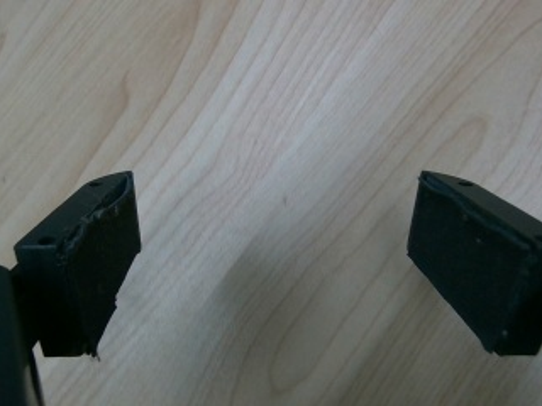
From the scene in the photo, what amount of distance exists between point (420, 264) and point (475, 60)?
75 mm

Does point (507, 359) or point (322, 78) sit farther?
point (322, 78)

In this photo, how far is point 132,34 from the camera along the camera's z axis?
0.558ft

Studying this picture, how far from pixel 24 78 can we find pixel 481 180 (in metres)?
0.208

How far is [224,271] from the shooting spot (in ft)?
0.408

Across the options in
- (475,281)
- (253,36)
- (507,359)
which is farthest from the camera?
(253,36)

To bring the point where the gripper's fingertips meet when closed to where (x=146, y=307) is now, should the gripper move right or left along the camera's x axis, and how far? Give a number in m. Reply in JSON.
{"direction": "left", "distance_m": 0.047}

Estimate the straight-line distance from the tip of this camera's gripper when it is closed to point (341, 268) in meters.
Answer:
0.026

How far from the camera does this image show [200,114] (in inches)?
5.77

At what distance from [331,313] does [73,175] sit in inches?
4.71

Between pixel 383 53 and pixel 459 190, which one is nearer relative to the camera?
pixel 459 190

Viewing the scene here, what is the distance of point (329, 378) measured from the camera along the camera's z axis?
0.352 ft

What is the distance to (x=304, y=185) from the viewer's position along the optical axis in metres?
0.127

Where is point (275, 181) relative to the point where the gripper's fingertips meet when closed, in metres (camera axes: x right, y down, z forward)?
(-0.002, -0.009, 0.018)

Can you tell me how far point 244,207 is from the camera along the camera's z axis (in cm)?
13.0

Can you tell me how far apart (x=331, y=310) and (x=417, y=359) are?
2.6 cm

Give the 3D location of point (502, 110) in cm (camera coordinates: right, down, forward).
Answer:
(7.3, -2.9, 12.0)

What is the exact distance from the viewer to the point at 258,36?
15.2 centimetres

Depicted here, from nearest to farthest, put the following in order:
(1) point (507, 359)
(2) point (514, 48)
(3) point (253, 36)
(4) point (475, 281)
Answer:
(4) point (475, 281), (1) point (507, 359), (2) point (514, 48), (3) point (253, 36)

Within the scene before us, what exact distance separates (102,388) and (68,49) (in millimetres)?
158

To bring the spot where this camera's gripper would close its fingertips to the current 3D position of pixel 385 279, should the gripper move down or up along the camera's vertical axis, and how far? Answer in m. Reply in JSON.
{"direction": "down", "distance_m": 0.021}

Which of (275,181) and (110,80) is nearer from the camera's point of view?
(275,181)

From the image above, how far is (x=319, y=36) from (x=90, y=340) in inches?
5.14

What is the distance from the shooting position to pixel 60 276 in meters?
0.064

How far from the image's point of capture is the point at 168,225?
0.441 feet

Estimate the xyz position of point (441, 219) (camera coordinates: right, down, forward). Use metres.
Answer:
(0.039, 0.004, 0.087)

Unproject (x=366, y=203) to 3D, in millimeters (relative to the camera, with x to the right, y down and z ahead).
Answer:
(31, 0, 120)
